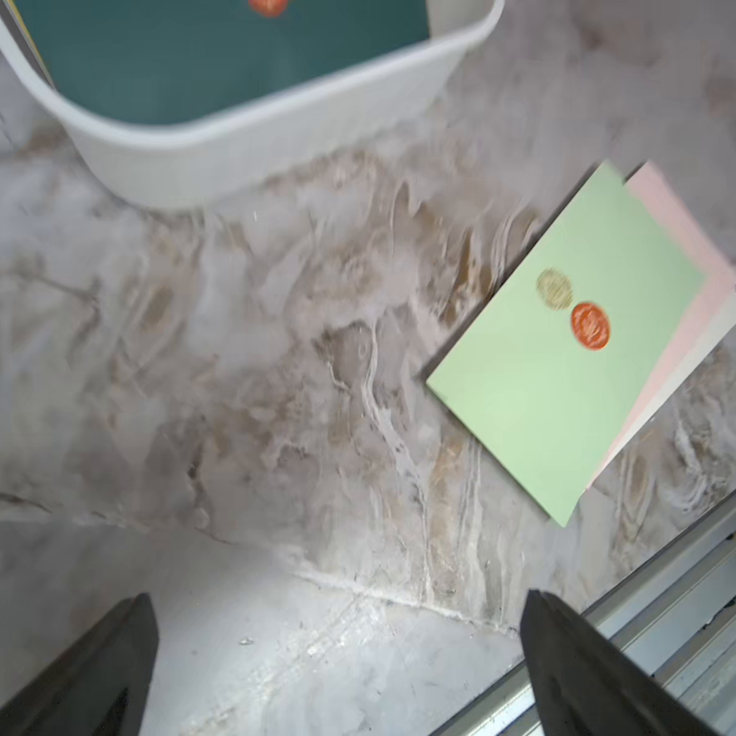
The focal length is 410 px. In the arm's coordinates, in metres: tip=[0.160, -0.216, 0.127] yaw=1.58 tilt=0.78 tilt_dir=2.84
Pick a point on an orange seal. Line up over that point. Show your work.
Orange seal: pixel (589, 320)
Spot straight below the gripper: (272, 556)
Offset right in the picture ≈ 0.205 m
Offset up in the picture ≈ 0.133 m
Picture right, in the arm's axes = (cos(yaw), sin(yaw)) = (cos(1.58), sin(1.58)) = (-0.009, 1.000)
Picture up, in the arm's axes = (-sin(yaw), cos(yaw)) = (-1.000, -0.009)
Move = offset right × picture right + offset up × picture up = 0.205 × (-0.009, 1.000) + 0.133 × (-1.000, -0.009) = (-0.135, 0.204) m
New position = tip + move = (0.160, -0.216) + (-0.135, 0.204) = (0.025, -0.012) m
Length of the move = √((-0.135)² + 0.204²) = 0.245 m
Lined up before moving (within 0.02 m)? 0.245 ≥ 0.02, so no
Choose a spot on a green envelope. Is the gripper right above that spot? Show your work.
Green envelope: pixel (540, 394)
Spot straight below the gripper: (272, 556)
Offset right in the picture ≈ 0.160 m
Offset up in the picture ≈ 0.083 m
Picture right, in the arm's axes = (cos(yaw), sin(yaw)) = (cos(1.58), sin(1.58)) = (-0.009, 1.000)
Picture up, in the arm's axes = (-sin(yaw), cos(yaw)) = (-1.000, -0.009)
Move = offset right × picture right + offset up × picture up = 0.160 × (-0.009, 1.000) + 0.083 × (-1.000, -0.009) = (-0.084, 0.159) m
New position = tip + move = (0.160, -0.216) + (-0.084, 0.159) = (0.076, -0.057) m
Length of the move = √((-0.084)² + 0.159²) = 0.180 m
Lined up (within 0.02 m)? 0.180 ≥ 0.02, so no
